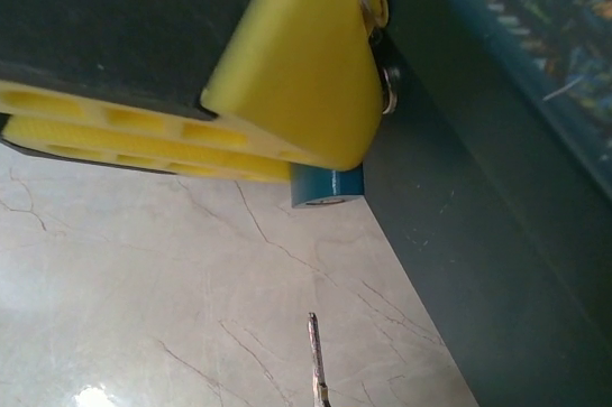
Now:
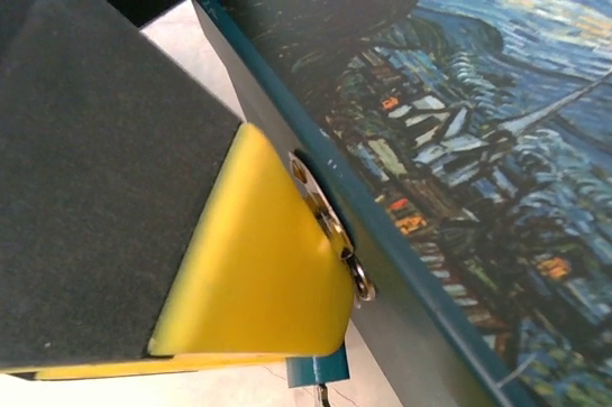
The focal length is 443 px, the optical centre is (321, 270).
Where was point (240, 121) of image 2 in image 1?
moved
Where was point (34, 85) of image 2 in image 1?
out of view
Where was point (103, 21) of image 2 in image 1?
out of view
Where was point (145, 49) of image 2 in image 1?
moved
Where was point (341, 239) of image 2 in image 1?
moved
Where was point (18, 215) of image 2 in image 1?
out of view
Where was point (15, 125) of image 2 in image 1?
out of view
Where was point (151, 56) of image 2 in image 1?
moved
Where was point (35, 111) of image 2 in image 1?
out of view
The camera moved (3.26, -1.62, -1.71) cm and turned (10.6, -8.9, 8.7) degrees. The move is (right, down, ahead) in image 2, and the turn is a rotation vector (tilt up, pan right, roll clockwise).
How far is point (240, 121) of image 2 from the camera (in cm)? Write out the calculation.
Same point in image 1: it moved, so can't triangulate
Depth: about 6.4 cm
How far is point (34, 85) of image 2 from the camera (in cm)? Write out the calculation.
Same point in image 1: out of view, so can't triangulate
Depth: about 5.1 cm
